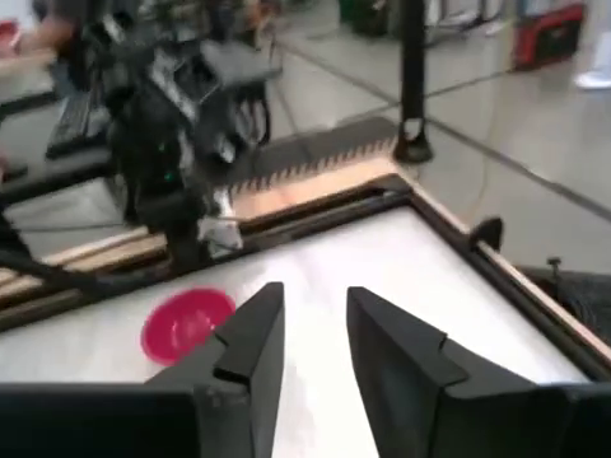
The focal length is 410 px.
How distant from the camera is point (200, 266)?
0.625 meters

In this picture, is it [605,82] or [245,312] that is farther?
[605,82]

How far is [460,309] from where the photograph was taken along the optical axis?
20.13 inches

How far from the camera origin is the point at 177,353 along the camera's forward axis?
0.500 meters

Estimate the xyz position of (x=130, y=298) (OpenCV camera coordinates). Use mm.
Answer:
(-266, 106, 609)

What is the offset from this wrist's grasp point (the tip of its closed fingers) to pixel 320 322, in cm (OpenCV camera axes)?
(1.5, 9.9, 41.4)

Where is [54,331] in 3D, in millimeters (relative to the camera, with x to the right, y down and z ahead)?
(-366, 149, 573)

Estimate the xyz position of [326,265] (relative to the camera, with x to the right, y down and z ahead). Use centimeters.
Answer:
(3.0, 5.3, 61.0)

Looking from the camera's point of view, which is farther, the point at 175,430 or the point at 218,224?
the point at 218,224

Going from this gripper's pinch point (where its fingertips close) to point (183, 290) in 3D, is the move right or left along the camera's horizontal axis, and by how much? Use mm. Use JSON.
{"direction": "left", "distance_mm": 182}

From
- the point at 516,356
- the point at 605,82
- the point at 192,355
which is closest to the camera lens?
the point at 192,355

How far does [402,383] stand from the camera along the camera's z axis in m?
0.072

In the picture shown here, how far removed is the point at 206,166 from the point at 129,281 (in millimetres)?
275

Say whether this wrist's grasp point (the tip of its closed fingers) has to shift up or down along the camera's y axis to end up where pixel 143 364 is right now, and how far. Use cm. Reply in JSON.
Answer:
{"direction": "down", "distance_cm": 15.0}

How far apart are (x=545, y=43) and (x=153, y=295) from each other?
338.0cm

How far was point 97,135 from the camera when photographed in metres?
0.861

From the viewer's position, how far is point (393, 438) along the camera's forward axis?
0.076 meters

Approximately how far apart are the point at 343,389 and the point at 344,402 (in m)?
0.015

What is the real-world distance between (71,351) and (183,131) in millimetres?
344

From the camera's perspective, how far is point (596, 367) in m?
0.414

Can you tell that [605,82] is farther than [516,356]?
Yes

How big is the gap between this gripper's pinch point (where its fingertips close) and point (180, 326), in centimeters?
46.5

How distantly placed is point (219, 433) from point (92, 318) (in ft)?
2.073

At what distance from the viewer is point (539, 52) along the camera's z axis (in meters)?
3.043

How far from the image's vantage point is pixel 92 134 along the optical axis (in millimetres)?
857

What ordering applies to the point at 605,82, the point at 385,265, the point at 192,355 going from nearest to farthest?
the point at 192,355 → the point at 385,265 → the point at 605,82

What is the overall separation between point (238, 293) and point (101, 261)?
225 mm
